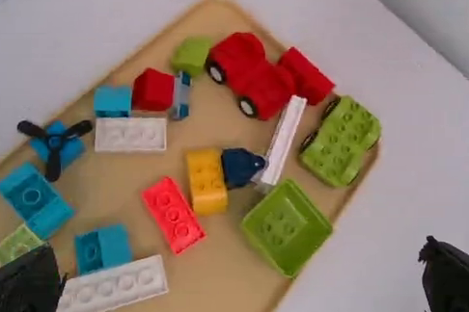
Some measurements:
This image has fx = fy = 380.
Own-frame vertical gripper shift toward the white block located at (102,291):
down
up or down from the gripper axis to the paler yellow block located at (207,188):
down
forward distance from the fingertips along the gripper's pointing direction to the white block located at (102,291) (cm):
14.5
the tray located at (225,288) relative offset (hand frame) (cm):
1.5 to the left, 20.8 down, 17.3 forward
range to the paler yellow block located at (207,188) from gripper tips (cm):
25.5
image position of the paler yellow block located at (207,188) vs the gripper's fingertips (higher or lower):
higher
